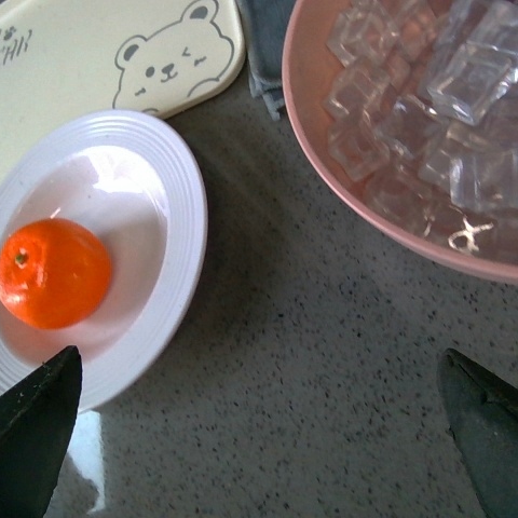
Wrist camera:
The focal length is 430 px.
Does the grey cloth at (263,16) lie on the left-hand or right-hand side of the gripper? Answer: Right for the grey cloth at (263,16).
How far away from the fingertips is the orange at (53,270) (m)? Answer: 0.192 m.
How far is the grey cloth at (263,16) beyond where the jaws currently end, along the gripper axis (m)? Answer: 0.275 m.
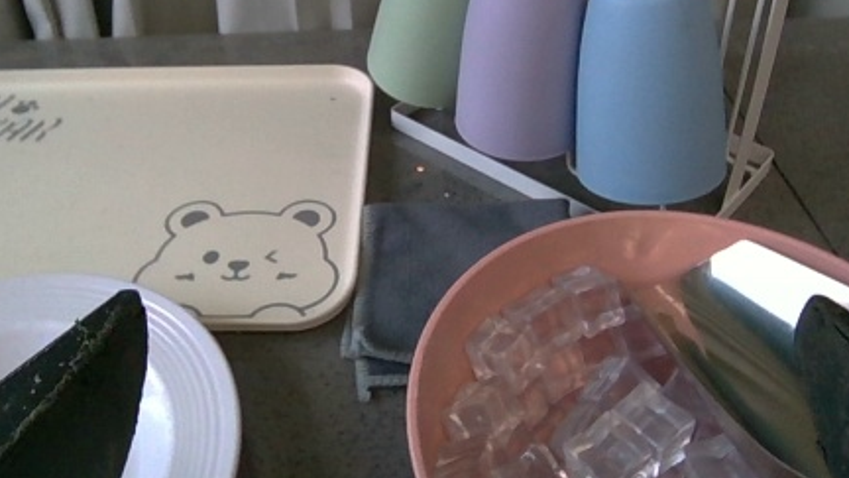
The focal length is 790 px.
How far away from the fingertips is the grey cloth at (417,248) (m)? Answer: 0.334 m.
